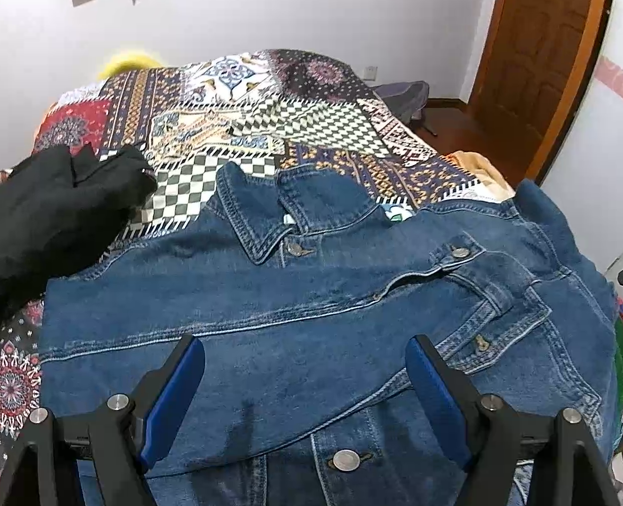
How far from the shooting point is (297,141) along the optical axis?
0.446 meters

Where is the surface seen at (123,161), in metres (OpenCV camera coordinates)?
(-0.243, -0.121, 0.333)

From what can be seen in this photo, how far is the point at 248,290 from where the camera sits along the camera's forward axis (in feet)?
0.871

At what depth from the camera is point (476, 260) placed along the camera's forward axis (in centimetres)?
24.5

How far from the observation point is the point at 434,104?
6.088 ft

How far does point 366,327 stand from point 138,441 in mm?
206

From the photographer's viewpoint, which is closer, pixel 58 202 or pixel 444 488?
pixel 444 488

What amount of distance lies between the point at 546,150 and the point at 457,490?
4.190ft

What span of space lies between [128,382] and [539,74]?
2.100 meters

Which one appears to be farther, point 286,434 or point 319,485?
point 286,434

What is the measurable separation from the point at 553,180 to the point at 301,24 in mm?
1325

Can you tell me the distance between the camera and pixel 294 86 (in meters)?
0.583

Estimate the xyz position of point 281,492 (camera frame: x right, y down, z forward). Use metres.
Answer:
(-0.017, 0.144, 0.143)

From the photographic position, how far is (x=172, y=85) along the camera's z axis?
52.7cm

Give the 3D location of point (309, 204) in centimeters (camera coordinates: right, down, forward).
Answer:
(-0.2, -5.1, 32.7)

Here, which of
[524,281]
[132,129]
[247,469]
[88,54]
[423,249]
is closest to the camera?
[247,469]

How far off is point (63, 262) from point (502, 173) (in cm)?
182.6

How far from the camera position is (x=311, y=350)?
8.77 inches

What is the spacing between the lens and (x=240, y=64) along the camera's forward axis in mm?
569

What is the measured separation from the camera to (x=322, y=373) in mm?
208

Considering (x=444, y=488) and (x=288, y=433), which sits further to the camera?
(x=288, y=433)

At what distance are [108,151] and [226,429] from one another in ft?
1.527

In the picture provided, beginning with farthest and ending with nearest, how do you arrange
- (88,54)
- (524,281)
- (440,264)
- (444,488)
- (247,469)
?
(88,54) > (440,264) > (524,281) > (247,469) > (444,488)
